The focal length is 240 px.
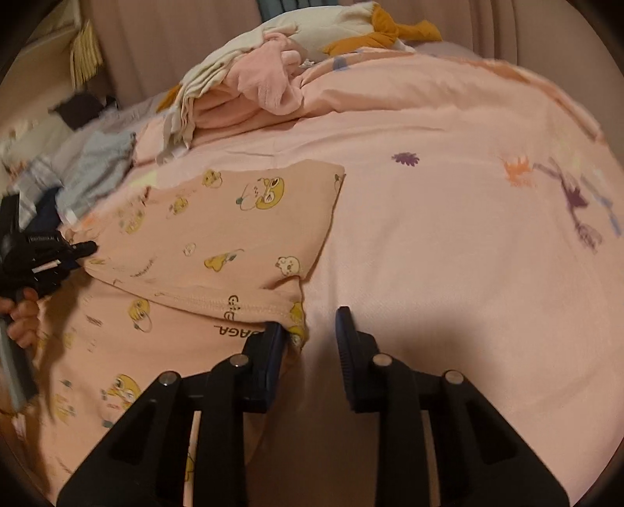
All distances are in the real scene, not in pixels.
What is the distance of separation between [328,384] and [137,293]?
15.7 centimetres

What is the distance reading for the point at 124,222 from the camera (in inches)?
9.46

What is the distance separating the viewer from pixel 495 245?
119 millimetres

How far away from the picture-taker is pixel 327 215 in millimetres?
160

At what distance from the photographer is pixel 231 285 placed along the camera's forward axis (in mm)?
138

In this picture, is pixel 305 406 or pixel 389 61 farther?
pixel 389 61

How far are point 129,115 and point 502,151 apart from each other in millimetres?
1265

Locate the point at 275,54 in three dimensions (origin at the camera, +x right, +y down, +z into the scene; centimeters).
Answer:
(-5.1, -27.8, 24.1)

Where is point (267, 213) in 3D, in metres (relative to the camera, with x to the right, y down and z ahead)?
(-0.034, -0.031, 0.177)

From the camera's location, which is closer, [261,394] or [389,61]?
[261,394]

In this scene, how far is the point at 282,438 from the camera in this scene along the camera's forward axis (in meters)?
0.083

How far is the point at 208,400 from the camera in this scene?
5.8 cm

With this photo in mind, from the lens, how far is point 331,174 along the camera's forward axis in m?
0.189

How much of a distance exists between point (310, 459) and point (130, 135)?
2.137 feet

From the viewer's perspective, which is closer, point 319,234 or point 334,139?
point 319,234

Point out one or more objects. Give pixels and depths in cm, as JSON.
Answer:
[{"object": "garment", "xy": [218, 234], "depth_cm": 17.5}]

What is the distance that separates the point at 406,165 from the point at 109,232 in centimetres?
36.4

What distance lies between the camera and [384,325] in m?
0.108
